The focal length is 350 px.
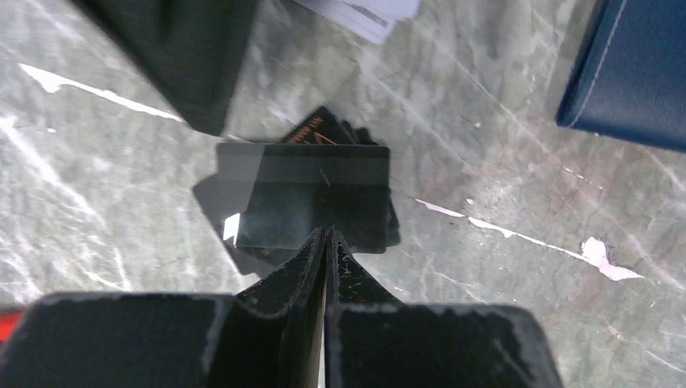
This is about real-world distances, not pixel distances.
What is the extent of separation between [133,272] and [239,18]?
174 mm

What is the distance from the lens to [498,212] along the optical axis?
16.9 cm

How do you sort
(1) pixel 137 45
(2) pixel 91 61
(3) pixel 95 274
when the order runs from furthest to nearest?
1. (3) pixel 95 274
2. (2) pixel 91 61
3. (1) pixel 137 45

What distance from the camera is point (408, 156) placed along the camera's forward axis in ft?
0.548

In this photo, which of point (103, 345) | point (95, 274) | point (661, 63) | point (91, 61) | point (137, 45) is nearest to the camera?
point (103, 345)

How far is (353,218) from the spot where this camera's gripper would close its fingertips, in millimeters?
28

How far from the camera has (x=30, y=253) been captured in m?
0.209

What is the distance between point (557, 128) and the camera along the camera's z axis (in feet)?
0.511

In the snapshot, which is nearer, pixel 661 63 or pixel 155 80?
pixel 155 80

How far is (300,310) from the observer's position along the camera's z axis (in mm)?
69

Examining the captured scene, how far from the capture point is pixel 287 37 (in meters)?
0.160

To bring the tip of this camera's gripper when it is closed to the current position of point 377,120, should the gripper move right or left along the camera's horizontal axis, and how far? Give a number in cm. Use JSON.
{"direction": "right", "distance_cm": 2.3}

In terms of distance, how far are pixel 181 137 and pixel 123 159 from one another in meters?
0.037

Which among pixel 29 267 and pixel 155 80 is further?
pixel 29 267

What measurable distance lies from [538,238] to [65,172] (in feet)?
0.829

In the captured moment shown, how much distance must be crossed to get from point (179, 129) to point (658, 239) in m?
0.239

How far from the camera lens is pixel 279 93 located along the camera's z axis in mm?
167

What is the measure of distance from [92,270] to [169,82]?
0.160m

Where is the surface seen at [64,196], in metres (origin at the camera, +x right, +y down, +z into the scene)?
(-0.158, 0.000, 0.196)

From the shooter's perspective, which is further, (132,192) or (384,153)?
(132,192)

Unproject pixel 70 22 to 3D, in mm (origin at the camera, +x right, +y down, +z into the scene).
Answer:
(-134, -86, 170)

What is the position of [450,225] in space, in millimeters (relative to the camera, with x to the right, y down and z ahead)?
(54, 15, 173)

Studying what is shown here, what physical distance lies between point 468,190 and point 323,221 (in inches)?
2.85

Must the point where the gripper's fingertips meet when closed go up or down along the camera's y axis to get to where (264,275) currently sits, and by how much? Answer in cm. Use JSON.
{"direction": "down", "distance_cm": 2.6}

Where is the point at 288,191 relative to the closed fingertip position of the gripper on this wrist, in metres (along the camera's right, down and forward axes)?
(-0.021, -0.020, 0.025)

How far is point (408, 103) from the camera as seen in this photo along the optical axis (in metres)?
0.161

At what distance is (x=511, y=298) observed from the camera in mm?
180
